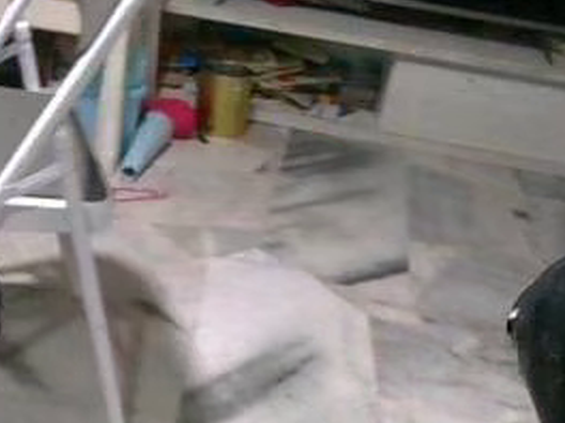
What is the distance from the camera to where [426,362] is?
4.940ft

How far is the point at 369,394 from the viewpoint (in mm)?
1393

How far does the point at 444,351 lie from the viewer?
5.085ft

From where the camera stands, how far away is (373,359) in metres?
1.48

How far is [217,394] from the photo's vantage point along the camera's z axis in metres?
1.32

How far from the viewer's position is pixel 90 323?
3.415ft

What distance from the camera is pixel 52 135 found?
0.91m
